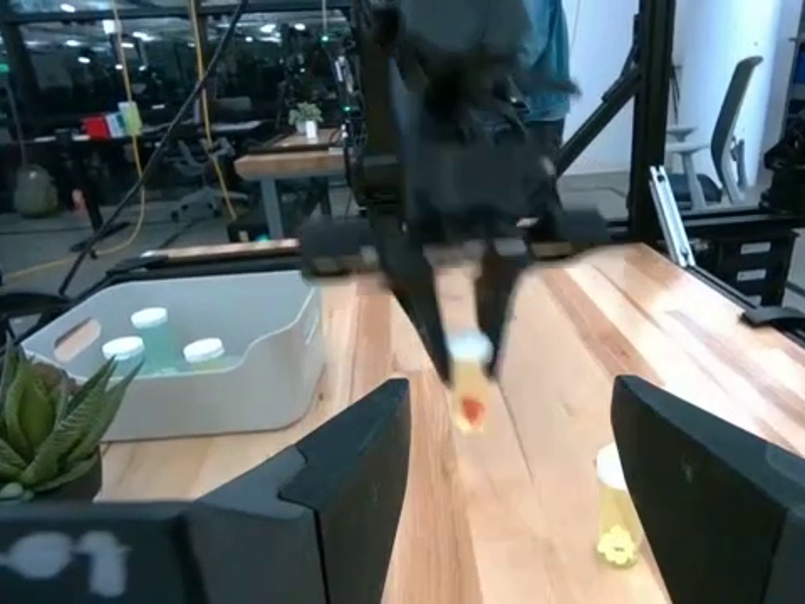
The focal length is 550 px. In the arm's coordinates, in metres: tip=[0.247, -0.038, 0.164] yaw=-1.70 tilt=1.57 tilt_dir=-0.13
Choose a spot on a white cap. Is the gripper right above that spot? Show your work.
White cap: at (151, 317)
Going straight down, the gripper lands: below the image
Gap right in the image ≈ -0.283 m
Gap up in the image ≈ 0.328 m
Image right, in the arm's axes = (cos(yaw), sin(yaw)) = (cos(-1.70), sin(-1.70)) = (-0.129, -0.992)
Image up, in the arm's axes = (-sin(yaw), cos(yaw)) = (0.992, -0.129)
Move = gap right × image right + gap up × image up = -0.283 × (-0.129, -0.992) + 0.328 × (0.992, -0.129) = (0.362, 0.238) m
Goal = tip + move = (0.247, -0.038) + (0.362, 0.238) = (0.609, 0.200) m
Length of the move = √(0.362² + 0.238²) = 0.433 m
Lined up (within 0.02 m)? 0.433 ≥ 0.02, so no
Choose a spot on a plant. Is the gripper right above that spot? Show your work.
Plant: at (20, 443)
Going straight down, the gripper lands: below the image
Gap right in the image ≈ -0.242 m
Gap up in the image ≈ 0.136 m
Image right, in the arm's axes = (cos(yaw), sin(yaw)) = (cos(-1.70), sin(-1.70)) = (-0.129, -0.992)
Image up, in the arm's axes = (-sin(yaw), cos(yaw)) = (0.992, -0.129)
Move = gap right × image right + gap up × image up = -0.242 × (-0.129, -0.992) + 0.136 × (0.992, -0.129) = (0.166, 0.223) m
Goal = tip + move = (0.247, -0.038) + (0.166, 0.223) = (0.413, 0.185) m
Length of the move = √(0.166² + 0.223²) = 0.278 m
Lined up (within 0.02 m)? 0.278 ≥ 0.02, so no
